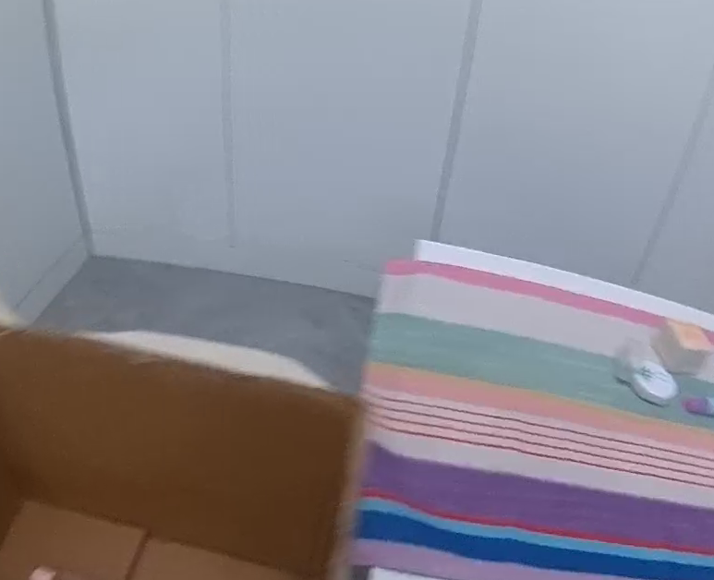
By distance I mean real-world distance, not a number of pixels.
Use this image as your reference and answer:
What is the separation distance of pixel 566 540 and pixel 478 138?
2.808 ft

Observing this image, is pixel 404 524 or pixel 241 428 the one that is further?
pixel 404 524

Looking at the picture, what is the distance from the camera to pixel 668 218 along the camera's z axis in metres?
1.09

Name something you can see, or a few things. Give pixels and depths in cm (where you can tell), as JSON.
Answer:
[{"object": "striped cloth", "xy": [587, 487], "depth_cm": 46.7}, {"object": "small pink-capped vial", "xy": [42, 576]}, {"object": "tan cube", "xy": [684, 345], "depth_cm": 59.0}, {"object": "white round case", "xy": [652, 380], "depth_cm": 57.4}]

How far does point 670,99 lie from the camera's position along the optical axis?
94.6 cm

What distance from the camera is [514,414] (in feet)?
1.73

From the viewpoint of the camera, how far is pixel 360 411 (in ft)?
0.95

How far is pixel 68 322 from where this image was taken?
1.24 m

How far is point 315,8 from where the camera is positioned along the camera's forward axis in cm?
100.3

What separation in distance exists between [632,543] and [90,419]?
0.45 m

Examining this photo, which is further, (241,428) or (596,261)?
(596,261)

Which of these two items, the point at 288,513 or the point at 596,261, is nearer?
the point at 288,513

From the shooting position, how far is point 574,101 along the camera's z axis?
1009mm

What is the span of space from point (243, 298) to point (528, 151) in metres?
0.73

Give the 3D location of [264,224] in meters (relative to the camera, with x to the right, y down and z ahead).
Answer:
(-0.213, -0.157, 1.322)

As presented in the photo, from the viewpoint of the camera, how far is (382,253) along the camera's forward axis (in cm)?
131.0

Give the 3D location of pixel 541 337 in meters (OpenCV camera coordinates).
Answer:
(0.212, 0.047, 0.628)

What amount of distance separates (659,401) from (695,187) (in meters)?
0.69
